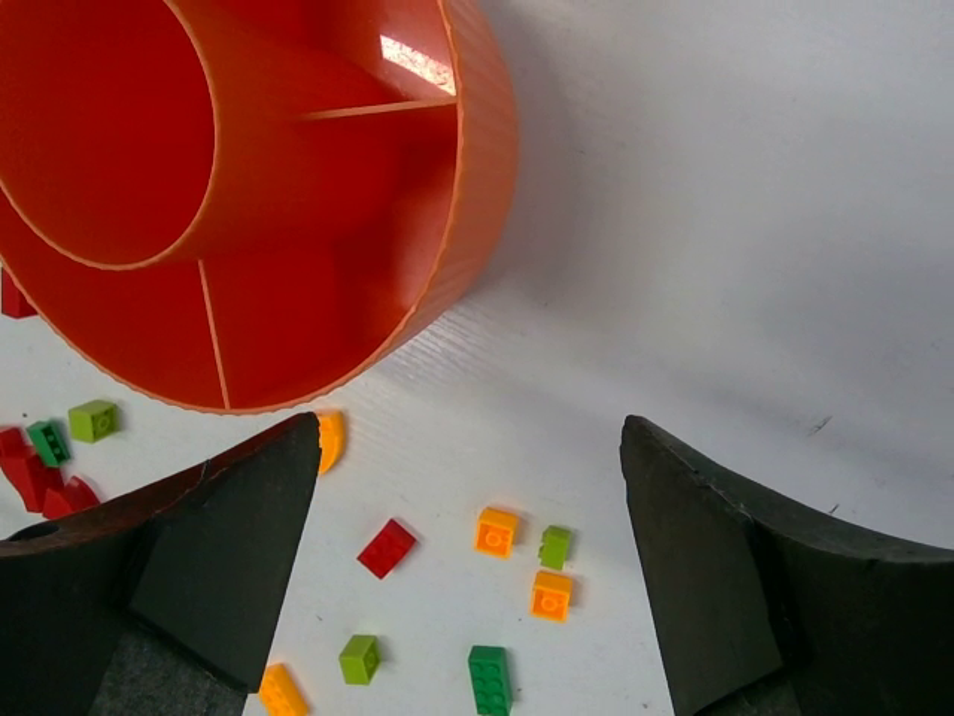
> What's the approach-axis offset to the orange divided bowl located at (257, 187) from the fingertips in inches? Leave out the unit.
1.2
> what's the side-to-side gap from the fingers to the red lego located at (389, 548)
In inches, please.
left: 1.6
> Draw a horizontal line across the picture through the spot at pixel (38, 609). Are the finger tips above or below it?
above
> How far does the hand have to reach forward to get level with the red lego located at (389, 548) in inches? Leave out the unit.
0.9
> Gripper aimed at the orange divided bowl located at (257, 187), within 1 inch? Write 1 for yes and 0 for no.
0
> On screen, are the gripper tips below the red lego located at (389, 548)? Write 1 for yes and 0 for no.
0
